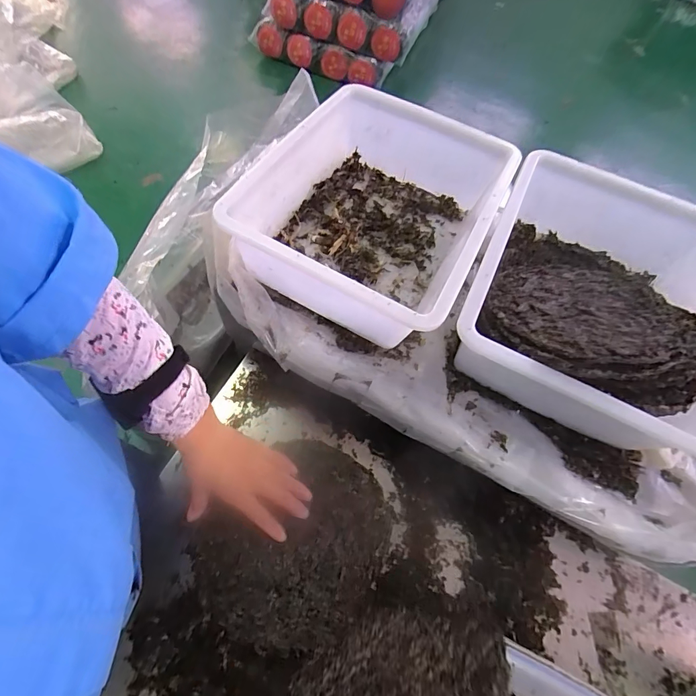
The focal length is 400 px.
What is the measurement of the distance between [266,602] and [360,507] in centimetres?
15.4

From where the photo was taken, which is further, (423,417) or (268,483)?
(423,417)

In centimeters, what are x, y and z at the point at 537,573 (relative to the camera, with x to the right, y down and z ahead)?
(26.7, 32.3, 60.3)

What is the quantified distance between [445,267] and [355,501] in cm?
35.1

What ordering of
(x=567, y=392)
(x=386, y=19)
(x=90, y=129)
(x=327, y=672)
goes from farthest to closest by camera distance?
(x=386, y=19) → (x=90, y=129) → (x=567, y=392) → (x=327, y=672)

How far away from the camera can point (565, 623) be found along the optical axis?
0.592 meters

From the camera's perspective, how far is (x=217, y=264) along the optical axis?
0.518m

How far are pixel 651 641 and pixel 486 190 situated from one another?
685 millimetres

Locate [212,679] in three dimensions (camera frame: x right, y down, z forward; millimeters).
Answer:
(-170, 413, 486)

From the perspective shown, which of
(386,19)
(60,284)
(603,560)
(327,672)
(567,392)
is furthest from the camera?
(386,19)

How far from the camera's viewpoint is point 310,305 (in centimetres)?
52.0

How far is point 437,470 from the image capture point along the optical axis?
0.644 meters

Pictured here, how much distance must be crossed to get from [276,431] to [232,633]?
0.889 ft

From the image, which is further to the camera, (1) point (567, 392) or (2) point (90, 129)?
(2) point (90, 129)

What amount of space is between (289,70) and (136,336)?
245.1 centimetres

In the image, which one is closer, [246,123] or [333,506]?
[333,506]

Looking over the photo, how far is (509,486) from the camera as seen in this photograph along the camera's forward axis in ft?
1.704

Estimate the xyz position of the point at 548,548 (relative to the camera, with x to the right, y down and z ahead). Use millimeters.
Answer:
(293, 298, 627)

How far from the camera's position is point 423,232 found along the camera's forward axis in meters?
0.629

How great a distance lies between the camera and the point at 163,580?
21.02 inches

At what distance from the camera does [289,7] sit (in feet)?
6.449

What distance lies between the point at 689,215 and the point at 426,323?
45.6cm

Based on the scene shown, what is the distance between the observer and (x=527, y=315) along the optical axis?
48.1cm
